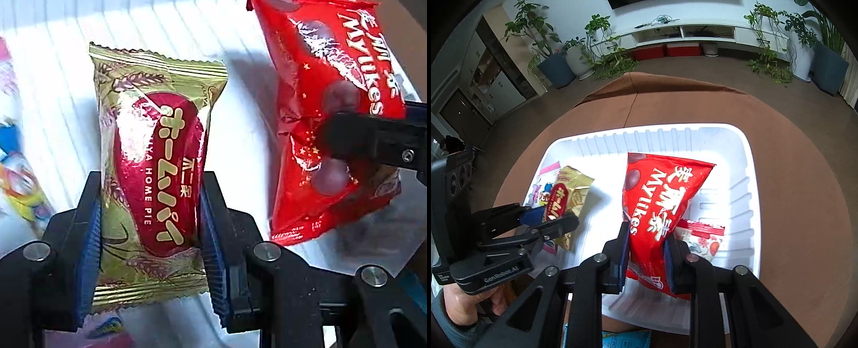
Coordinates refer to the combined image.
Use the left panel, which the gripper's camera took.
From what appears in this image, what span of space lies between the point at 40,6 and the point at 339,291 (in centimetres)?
20.7

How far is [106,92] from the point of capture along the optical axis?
11.2 centimetres

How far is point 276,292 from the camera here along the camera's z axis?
0.244 ft

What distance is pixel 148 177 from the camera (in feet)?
0.369

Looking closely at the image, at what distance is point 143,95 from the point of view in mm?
112

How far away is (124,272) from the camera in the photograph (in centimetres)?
11.5

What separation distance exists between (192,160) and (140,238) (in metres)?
0.030

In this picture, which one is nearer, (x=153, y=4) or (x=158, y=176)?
(x=158, y=176)

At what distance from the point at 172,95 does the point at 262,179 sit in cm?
12.5

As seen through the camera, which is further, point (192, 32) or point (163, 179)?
point (192, 32)

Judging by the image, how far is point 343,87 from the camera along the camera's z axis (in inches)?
7.04

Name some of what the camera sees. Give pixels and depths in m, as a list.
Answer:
- gold-and-red pie packet (156, 161): 0.113 m

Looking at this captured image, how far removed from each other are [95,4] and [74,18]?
0.055 feet

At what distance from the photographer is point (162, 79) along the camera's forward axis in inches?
4.60

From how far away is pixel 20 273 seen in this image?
0.069 m

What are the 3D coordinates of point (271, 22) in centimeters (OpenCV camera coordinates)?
(3.4, -8.0, 18.1)

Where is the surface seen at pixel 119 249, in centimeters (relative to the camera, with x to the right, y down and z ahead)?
(-2.9, 2.5, 11.3)
